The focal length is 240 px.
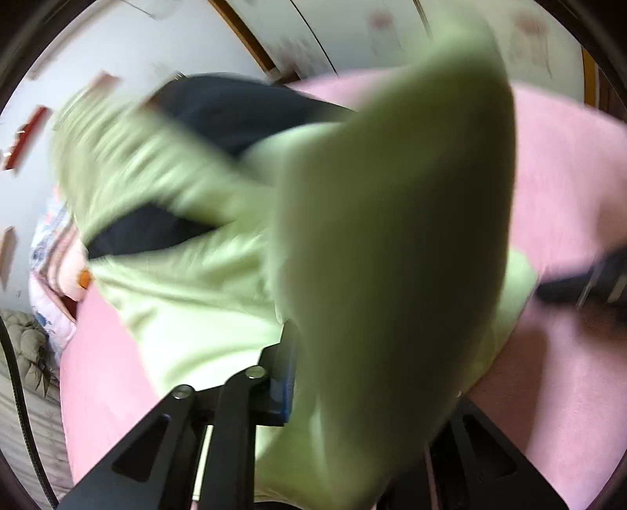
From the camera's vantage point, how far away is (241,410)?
54mm

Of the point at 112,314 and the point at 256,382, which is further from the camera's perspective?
the point at 112,314

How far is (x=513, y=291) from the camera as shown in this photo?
120 mm

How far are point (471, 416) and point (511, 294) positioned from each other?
0.381 feet

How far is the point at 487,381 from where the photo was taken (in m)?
0.108

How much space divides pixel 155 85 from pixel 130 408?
68.62 inches

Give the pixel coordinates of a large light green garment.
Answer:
(392, 219)

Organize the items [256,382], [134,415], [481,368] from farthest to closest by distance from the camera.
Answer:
[134,415] > [481,368] > [256,382]

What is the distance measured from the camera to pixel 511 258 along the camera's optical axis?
0.124 metres

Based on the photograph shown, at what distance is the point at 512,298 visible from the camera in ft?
0.390

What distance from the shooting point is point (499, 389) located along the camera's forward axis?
0.101 meters

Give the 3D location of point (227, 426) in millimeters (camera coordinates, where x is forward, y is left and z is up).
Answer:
(48, 21, -40)

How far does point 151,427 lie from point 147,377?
12.10 inches

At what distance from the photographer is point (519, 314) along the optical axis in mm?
116

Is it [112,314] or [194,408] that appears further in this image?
[112,314]

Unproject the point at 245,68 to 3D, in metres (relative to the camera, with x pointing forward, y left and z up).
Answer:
(1.290, 0.490, 1.438)

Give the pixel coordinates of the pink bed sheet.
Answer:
(568,165)

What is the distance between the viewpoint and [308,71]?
1.250 metres
